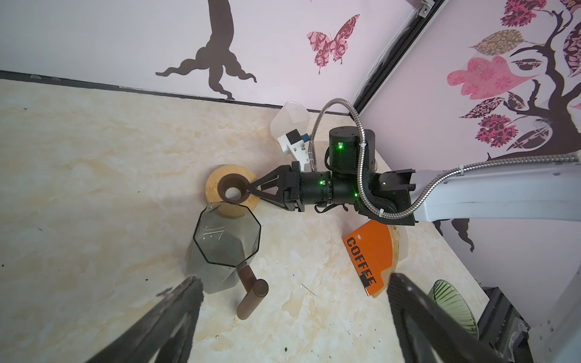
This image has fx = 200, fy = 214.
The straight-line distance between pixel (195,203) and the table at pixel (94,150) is 18.2 centimeters.
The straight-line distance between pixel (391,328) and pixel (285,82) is 66.0 centimeters.
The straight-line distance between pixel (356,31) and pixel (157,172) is 68.7 centimeters.
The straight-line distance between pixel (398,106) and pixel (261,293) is 79.5 centimeters.
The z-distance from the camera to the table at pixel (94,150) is 33.7 centimeters.
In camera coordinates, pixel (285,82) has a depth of 67.0 centimeters.
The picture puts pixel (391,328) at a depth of 37.9 centimeters.
